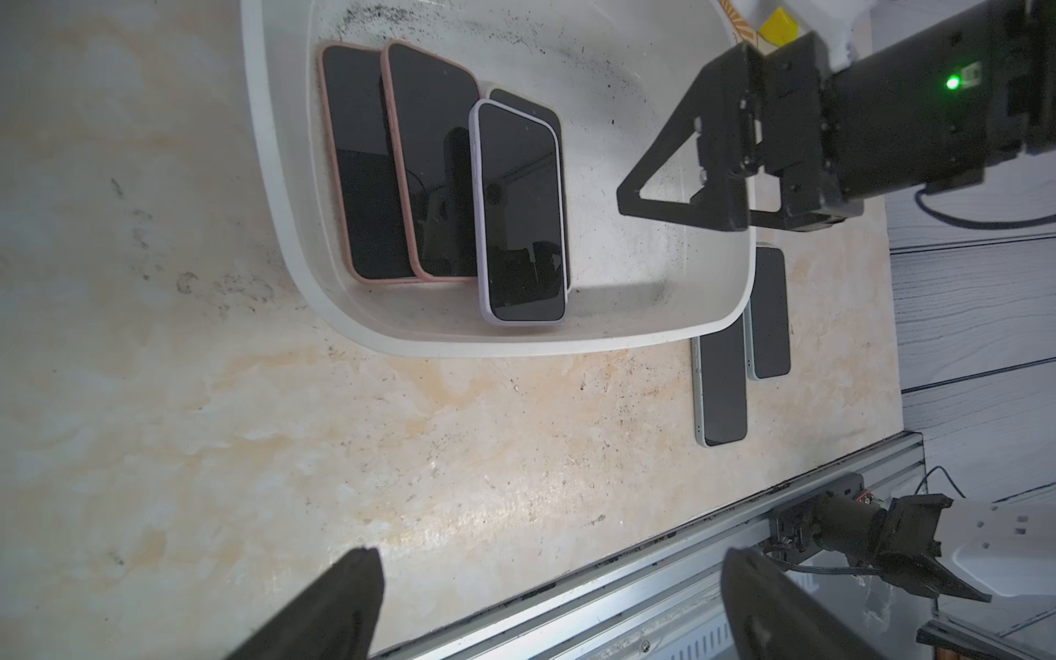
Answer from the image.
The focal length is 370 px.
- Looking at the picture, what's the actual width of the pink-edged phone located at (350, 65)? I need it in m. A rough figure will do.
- about 0.04 m
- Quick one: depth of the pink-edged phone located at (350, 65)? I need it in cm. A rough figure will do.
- about 24 cm
